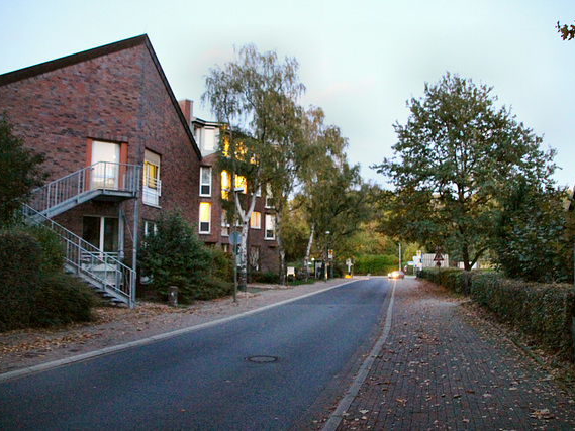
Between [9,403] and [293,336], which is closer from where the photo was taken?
[9,403]

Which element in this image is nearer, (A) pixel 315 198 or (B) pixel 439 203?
(B) pixel 439 203

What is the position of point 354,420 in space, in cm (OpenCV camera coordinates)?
(71, 220, 578)

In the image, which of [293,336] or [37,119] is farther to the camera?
[37,119]

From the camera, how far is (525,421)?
554 centimetres

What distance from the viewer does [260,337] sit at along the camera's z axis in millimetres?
12149

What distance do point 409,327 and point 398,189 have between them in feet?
48.1

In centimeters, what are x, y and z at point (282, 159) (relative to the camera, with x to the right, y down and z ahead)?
(-28, -311, 3021)

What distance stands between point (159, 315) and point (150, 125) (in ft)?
29.1

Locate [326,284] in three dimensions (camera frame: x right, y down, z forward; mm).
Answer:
(3219, 5608, 44058)

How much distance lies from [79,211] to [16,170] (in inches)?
242

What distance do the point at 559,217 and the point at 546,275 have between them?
4.99 feet

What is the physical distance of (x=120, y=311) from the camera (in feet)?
53.3

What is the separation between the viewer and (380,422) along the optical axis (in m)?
5.68

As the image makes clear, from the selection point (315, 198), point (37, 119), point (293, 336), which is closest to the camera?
point (293, 336)

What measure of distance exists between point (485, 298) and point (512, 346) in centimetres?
607

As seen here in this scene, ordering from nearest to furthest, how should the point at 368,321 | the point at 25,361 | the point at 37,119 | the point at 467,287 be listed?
the point at 25,361
the point at 368,321
the point at 37,119
the point at 467,287

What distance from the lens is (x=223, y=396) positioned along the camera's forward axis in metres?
6.87

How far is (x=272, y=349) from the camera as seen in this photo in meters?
10.5

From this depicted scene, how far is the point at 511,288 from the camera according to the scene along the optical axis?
40.4ft

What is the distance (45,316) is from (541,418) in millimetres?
10695

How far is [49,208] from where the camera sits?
17203mm

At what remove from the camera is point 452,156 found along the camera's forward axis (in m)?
26.0
